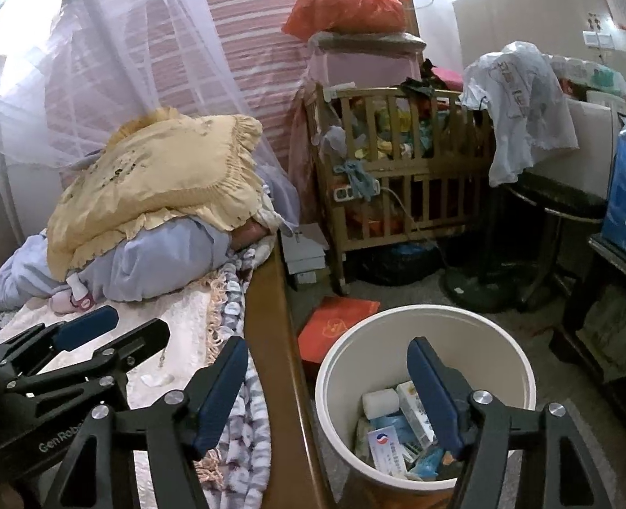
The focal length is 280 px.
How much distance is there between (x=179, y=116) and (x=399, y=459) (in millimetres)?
941

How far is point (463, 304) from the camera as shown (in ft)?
3.201

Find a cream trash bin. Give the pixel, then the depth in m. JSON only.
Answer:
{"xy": [419, 310], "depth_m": 0.372}

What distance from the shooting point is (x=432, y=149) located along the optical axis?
0.958m

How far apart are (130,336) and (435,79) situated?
1.494 metres

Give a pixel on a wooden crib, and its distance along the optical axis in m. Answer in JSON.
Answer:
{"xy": [410, 167], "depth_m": 0.975}

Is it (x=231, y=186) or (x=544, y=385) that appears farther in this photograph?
(x=544, y=385)

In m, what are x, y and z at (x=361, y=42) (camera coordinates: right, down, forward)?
(0.194, -0.908, 0.914)

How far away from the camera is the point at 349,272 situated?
1.205 meters

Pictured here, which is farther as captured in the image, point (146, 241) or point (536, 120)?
point (536, 120)

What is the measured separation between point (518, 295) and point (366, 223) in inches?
28.45

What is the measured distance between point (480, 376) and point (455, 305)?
2.445ft

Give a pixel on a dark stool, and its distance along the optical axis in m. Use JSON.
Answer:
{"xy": [550, 202], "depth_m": 0.652}

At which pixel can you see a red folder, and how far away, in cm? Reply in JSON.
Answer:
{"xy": [333, 324], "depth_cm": 87.7}

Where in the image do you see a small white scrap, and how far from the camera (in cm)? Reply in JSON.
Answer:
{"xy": [155, 377], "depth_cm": 32.3}

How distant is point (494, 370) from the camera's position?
11.88 inches

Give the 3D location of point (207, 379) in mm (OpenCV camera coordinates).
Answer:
(-37, 43, 85)

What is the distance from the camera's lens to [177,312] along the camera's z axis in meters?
0.450

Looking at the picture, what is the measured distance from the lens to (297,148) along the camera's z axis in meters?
1.462

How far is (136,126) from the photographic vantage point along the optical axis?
0.580 m

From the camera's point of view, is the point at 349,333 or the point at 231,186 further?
the point at 231,186

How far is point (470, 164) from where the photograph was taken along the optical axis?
98.7cm
